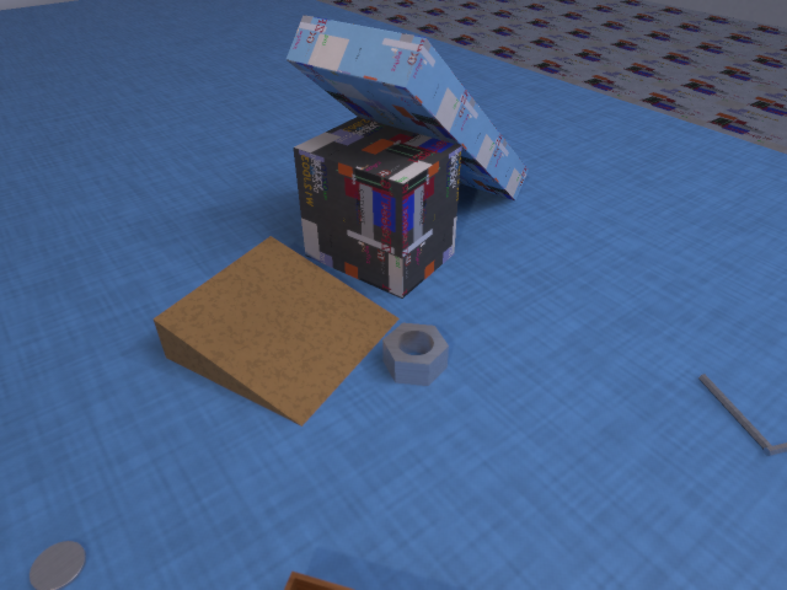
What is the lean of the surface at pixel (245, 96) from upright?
around 90 deg
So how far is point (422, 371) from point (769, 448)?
around 6.8 in
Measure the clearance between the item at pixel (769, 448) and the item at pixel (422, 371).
around 5.5 in
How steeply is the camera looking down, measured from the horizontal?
around 38 deg
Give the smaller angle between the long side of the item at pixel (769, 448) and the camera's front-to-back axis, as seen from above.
around 14 deg
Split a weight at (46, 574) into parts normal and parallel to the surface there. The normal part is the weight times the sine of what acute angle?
around 90 deg
